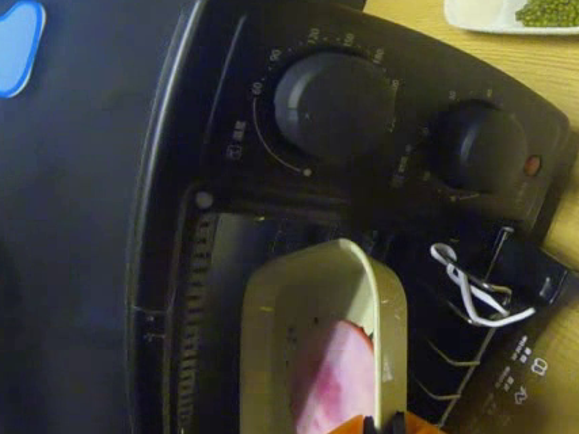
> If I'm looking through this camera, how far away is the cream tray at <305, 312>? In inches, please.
Around 7.1 in
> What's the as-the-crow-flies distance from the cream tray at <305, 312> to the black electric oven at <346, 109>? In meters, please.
Around 0.101 m
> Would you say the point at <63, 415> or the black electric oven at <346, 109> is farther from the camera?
The point at <63, 415>
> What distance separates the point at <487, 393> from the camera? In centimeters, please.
Around 18.0 cm
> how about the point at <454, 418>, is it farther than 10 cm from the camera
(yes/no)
Yes
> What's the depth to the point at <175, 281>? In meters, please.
Around 0.141 m
